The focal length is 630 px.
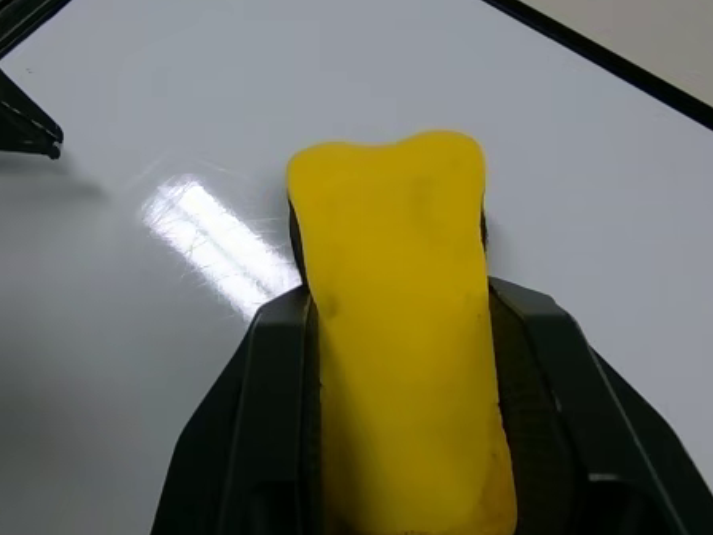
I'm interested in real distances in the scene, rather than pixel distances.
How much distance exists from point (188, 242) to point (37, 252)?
3.0 cm

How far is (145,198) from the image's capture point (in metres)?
0.13

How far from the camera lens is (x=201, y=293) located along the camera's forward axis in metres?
0.12

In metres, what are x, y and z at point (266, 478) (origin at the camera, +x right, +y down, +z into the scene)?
(-0.009, 0.021, 0.062)

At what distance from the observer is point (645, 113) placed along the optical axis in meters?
0.13

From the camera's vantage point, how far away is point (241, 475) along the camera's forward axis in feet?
0.20

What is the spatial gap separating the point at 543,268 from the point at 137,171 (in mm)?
83

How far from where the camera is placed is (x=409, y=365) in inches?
3.66

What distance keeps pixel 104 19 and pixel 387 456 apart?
11.5cm

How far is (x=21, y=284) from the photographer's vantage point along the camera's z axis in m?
0.12

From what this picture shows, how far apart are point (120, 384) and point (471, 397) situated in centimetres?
6.3

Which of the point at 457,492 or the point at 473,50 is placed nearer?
the point at 457,492

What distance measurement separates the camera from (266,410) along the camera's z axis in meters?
0.07

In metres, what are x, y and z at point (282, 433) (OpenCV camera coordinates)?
(-0.008, 0.017, 0.066)

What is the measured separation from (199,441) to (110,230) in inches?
2.75

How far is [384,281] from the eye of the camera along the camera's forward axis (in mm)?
99

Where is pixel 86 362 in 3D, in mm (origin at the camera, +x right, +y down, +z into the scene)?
(-50, 17, 114)

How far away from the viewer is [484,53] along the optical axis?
13.2cm

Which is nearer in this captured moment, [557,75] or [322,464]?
[322,464]

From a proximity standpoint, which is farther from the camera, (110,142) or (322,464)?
(110,142)
